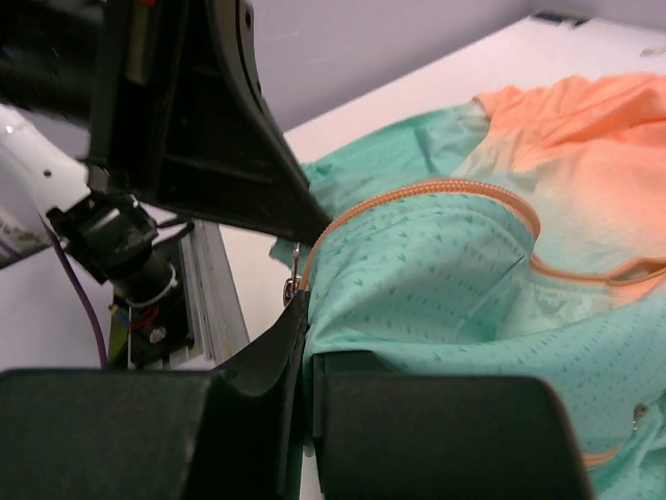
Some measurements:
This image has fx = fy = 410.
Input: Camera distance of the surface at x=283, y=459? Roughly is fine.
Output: 6 centimetres.
